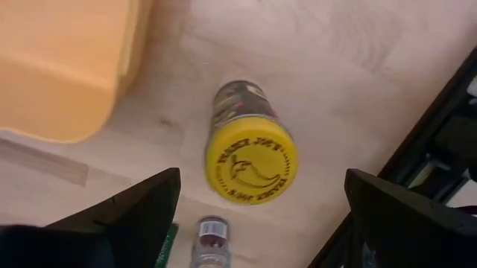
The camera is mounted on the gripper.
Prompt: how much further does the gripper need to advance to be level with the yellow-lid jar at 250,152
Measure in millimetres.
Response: 13 millimeters

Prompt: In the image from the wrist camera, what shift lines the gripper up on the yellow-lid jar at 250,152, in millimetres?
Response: 5 millimeters left, 6 millimeters up

